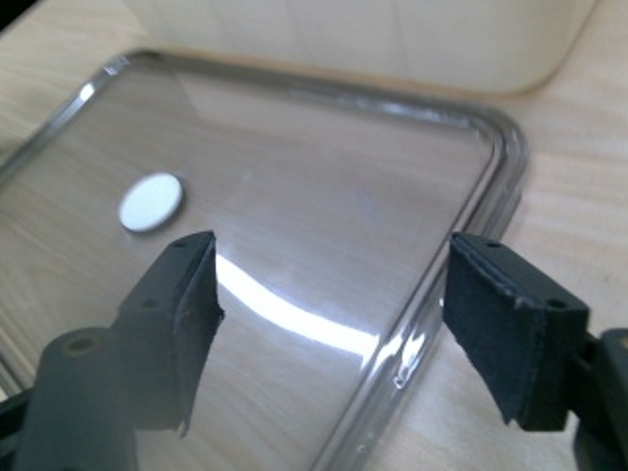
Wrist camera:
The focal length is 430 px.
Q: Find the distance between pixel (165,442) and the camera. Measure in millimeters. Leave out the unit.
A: 148
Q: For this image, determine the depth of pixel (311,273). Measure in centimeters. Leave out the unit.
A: 16.8
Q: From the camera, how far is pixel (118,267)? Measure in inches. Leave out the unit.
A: 8.0
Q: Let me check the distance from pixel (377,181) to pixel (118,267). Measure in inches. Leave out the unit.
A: 5.1
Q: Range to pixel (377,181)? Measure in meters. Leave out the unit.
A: 0.182
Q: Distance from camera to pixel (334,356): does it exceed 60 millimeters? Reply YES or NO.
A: YES
